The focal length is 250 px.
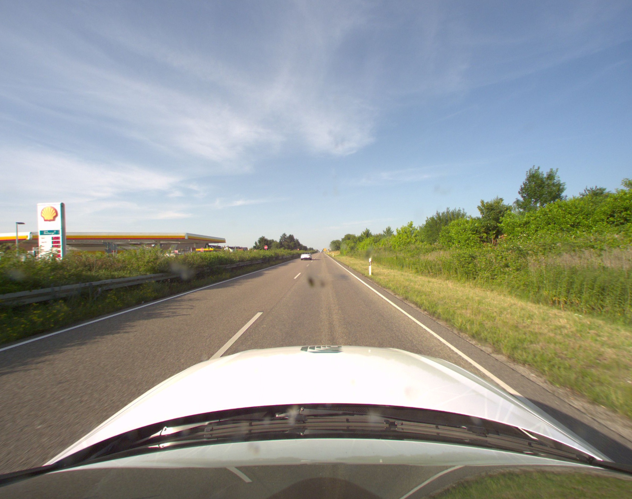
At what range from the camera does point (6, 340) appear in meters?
4.45

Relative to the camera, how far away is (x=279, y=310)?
6664 mm

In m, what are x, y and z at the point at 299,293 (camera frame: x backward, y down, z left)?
(-9.25, 1.61, 0.61)

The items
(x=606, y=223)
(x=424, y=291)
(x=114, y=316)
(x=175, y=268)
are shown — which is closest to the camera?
(x=114, y=316)

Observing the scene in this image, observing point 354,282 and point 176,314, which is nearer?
point 176,314

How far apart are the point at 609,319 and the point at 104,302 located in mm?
13068

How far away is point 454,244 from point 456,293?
937 inches

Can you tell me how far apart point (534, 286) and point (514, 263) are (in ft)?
11.5

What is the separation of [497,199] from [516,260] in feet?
68.9

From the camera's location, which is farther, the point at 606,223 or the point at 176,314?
the point at 606,223

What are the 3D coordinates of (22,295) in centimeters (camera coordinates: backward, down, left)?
(-535, 97, 620)

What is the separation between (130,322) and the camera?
5.64m

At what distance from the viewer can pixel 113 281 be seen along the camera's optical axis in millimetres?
7623

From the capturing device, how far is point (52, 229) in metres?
23.0

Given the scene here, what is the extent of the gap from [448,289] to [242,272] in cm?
1318

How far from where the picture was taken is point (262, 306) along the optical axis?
7.19 metres

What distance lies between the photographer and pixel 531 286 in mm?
8424

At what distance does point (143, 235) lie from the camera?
4238cm

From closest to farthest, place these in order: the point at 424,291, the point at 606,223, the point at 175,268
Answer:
the point at 424,291 → the point at 175,268 → the point at 606,223

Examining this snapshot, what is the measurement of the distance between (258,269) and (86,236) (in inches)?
1366

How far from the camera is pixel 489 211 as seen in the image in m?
26.9

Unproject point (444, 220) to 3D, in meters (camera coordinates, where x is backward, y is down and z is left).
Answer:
(-32.75, -3.70, -16.86)

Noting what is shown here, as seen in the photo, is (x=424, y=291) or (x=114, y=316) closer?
(x=114, y=316)
